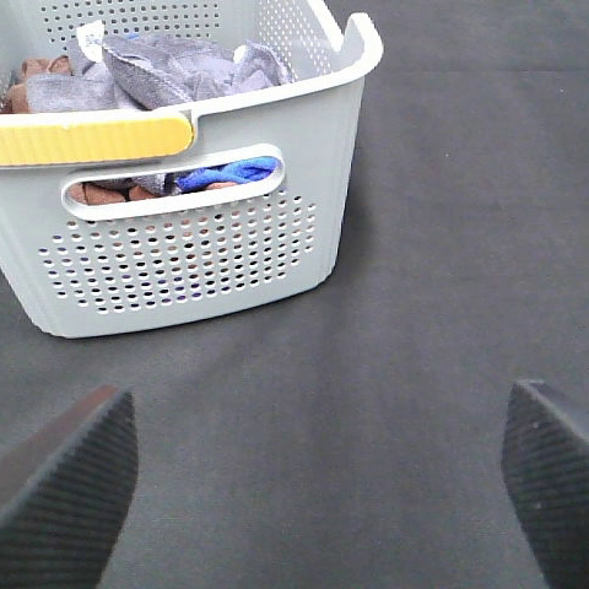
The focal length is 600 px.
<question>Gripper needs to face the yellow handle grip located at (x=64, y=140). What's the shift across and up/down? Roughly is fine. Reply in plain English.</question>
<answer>You'd go 12 cm to the left and 3 cm up.</answer>
